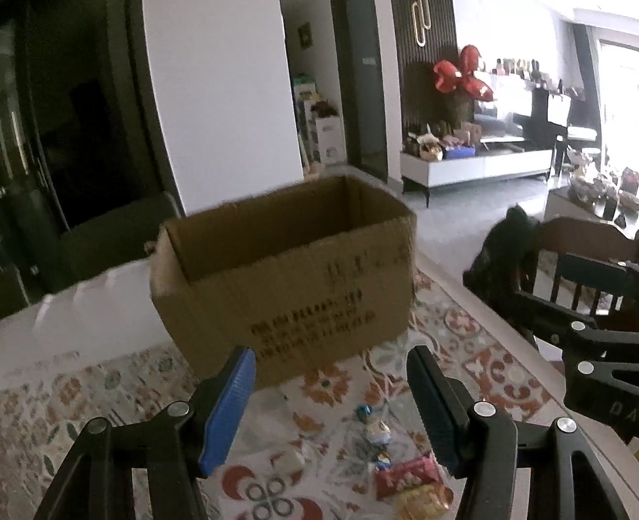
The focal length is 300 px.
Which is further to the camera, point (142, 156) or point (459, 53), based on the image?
point (459, 53)

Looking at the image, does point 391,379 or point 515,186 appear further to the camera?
point 515,186

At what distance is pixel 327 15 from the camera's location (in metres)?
2.626

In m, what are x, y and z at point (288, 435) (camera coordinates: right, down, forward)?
(-0.031, 0.163, 0.246)

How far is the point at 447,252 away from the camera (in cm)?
173.6

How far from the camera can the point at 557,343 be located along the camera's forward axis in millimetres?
103

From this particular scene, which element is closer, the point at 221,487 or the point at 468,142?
the point at 221,487

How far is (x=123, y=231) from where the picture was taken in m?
0.602

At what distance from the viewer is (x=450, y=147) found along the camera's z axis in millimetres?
2069

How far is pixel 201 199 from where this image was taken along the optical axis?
1302 mm

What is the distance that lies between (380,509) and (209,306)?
21.3 centimetres

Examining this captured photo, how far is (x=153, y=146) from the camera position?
1.097 meters

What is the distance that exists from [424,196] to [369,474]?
2.510 m

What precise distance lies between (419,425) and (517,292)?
0.172 m

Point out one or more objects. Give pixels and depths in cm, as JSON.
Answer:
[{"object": "cardboard box", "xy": [285, 274], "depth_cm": 22.7}]

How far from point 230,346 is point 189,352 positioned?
0.122 ft

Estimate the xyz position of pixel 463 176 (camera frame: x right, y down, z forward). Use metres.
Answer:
(1.178, -0.700, 2.211)

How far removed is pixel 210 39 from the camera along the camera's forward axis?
3.135 feet
